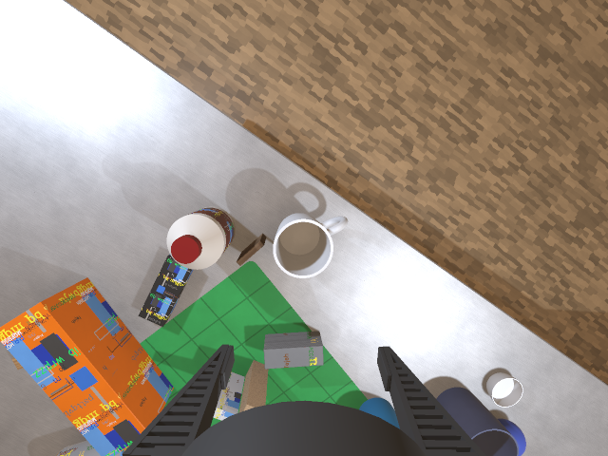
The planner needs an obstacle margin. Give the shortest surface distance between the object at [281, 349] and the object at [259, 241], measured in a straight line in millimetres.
133
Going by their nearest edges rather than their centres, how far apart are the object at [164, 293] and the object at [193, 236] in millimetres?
26
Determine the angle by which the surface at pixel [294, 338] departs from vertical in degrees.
0
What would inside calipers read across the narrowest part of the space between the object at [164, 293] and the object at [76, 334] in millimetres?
37
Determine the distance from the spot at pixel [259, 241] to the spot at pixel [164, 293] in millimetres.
171
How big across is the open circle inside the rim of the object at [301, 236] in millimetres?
68
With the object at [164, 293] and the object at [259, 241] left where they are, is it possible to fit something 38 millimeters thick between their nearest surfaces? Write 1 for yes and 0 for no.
1
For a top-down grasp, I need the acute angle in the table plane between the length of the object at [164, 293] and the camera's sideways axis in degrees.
62
